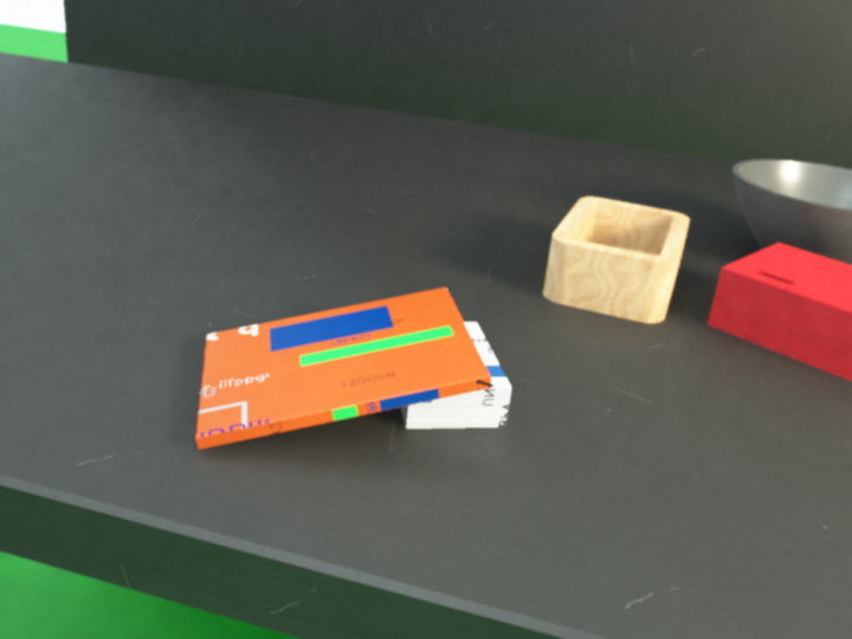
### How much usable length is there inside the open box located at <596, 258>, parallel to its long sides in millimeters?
73 millimeters

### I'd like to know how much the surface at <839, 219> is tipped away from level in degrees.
70°

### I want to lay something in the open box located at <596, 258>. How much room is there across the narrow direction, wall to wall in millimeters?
43 millimeters

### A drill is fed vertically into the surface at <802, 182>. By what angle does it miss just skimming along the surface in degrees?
27°

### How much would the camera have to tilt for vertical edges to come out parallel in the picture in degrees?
25°

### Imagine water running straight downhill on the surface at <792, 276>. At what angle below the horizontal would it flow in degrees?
2°

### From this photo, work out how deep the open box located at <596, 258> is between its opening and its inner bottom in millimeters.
23 millimeters

